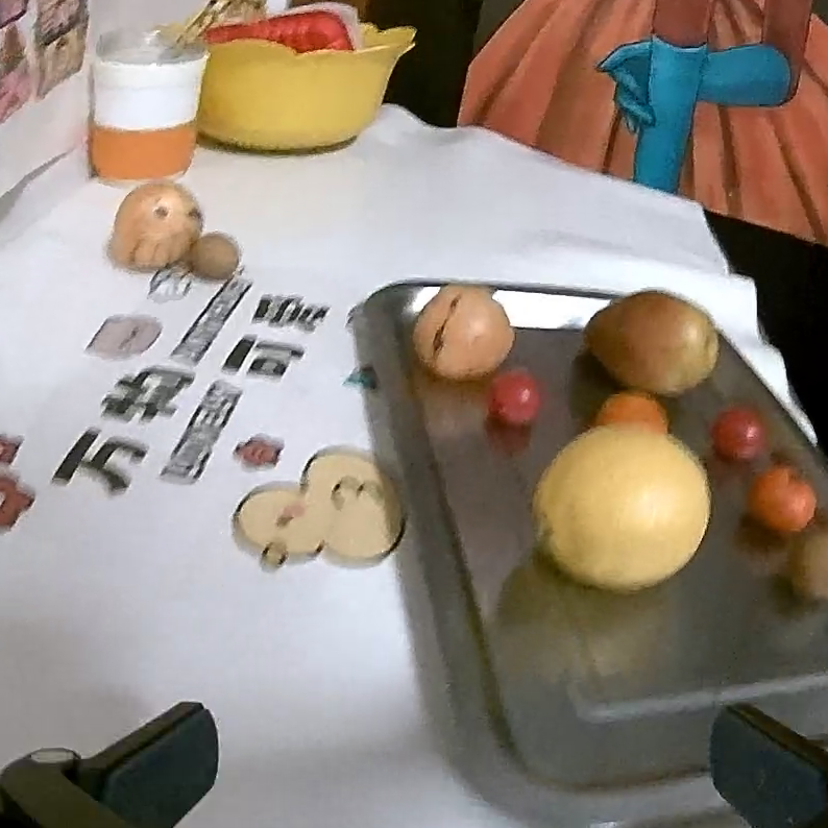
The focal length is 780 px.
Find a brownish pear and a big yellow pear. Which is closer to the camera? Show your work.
Brownish pear: pixel (656, 343), depth ≈ 35.3 cm
Big yellow pear: pixel (622, 508), depth ≈ 25.0 cm
Comparison: 25.0 < 35.3
Closer to the camera: big yellow pear
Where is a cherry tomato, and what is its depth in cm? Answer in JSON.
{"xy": [517, 395], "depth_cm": 33.6}
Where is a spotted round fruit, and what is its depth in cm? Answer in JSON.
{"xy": [778, 498], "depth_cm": 30.9}
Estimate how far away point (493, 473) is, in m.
0.317
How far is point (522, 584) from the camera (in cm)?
27.5
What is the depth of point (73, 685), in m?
0.206
